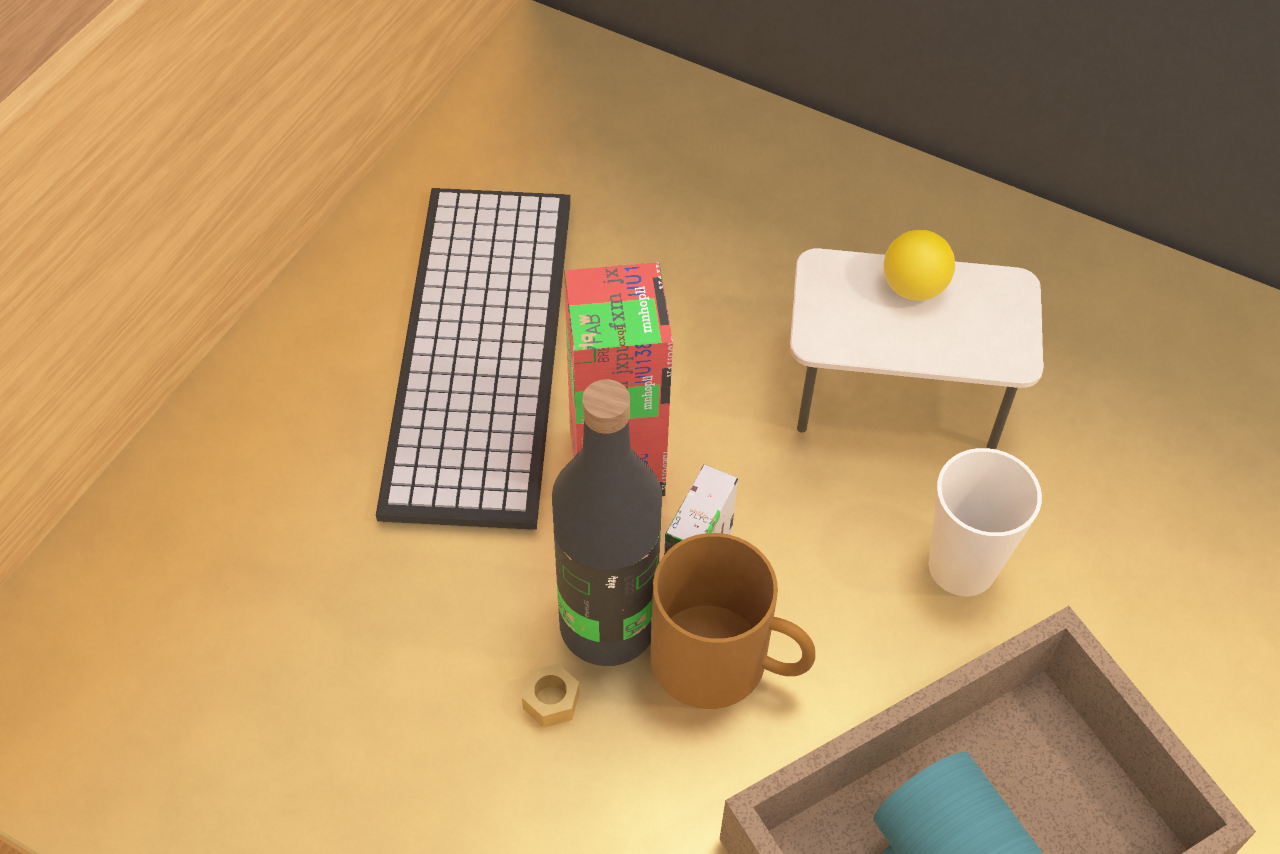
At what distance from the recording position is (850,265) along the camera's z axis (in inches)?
52.12

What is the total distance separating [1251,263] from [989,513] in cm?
40.6

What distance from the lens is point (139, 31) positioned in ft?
3.74

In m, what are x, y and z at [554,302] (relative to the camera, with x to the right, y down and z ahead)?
(-0.076, -0.110, 1.420)

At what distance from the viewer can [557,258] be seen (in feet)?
4.75

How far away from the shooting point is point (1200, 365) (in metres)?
1.41

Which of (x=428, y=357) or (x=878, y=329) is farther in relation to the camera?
(x=428, y=357)

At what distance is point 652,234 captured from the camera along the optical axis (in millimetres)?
1486

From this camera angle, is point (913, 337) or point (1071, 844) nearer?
point (1071, 844)

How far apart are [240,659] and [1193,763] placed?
0.70 m

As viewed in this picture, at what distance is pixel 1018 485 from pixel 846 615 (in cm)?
16.8

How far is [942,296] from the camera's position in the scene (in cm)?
130.6

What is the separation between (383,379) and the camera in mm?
1388

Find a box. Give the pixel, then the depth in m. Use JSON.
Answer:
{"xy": [622, 351], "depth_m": 1.154}

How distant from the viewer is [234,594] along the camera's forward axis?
1.27 meters

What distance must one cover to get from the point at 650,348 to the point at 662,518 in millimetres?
205

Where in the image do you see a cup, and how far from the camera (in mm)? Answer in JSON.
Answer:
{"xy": [982, 505], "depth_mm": 1265}

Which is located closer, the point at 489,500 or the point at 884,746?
the point at 884,746

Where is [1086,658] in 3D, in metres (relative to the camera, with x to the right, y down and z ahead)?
(0.325, 0.168, 1.168)
